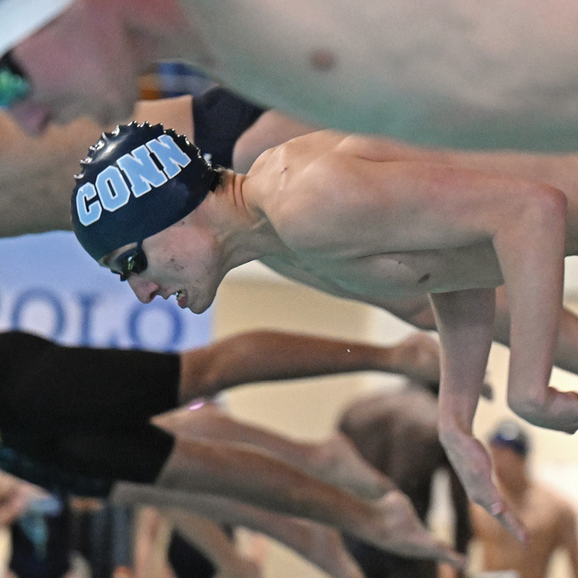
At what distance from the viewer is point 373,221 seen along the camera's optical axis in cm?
559

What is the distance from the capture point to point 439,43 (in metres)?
3.89

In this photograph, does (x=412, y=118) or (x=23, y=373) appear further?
(x=23, y=373)

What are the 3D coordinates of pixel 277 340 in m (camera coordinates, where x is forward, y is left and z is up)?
(8.67, 0.04, -0.15)

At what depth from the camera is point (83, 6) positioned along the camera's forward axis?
14.3 ft

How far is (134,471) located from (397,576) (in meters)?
6.40

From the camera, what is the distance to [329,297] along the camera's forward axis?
2529 cm

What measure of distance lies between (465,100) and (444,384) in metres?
2.55

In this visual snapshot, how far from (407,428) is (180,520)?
5.48 ft

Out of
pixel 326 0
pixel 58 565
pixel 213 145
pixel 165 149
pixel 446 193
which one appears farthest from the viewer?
pixel 58 565

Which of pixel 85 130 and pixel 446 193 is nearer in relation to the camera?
pixel 446 193

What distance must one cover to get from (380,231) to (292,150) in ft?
1.63

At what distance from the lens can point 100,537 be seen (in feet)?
71.2

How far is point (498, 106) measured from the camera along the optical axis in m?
4.00

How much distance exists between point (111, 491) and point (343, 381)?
54.3ft

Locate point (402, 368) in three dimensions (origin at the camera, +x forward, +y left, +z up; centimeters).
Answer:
(866, -34, -24)

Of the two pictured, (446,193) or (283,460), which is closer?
(446,193)

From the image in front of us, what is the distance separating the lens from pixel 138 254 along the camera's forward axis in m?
6.64

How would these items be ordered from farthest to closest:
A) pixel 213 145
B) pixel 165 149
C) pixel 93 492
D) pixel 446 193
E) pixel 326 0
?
1. pixel 93 492
2. pixel 213 145
3. pixel 165 149
4. pixel 446 193
5. pixel 326 0

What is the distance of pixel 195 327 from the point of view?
44.4 feet

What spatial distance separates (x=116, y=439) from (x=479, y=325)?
7.74 feet

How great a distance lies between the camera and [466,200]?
5.49 meters

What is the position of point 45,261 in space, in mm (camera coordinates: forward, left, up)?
(13798, 1157, 131)
